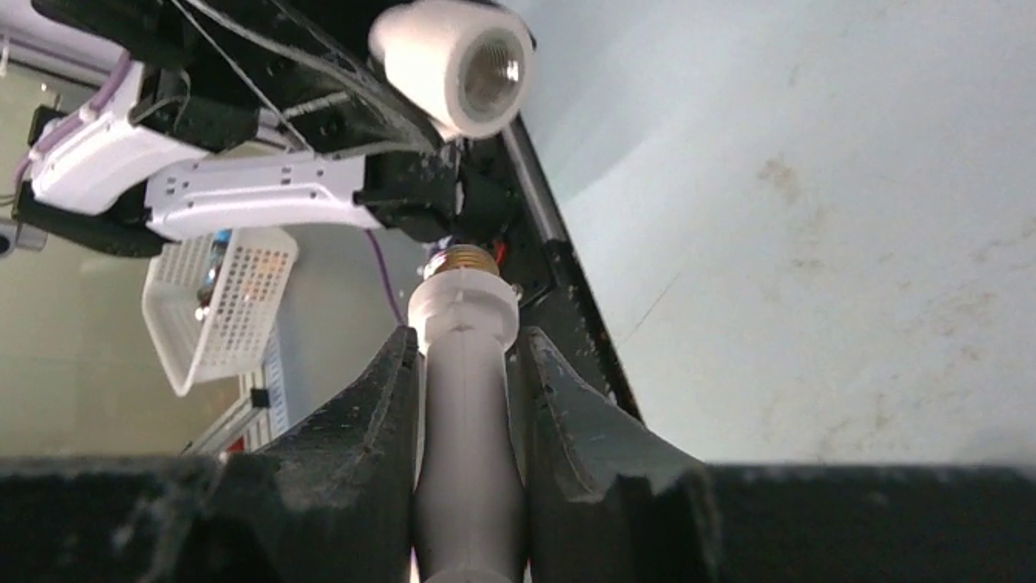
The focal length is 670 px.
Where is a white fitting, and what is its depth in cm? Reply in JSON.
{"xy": [447, 44], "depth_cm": 18.6}
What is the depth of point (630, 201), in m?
0.52
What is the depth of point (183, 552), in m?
0.04
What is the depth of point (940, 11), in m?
0.38
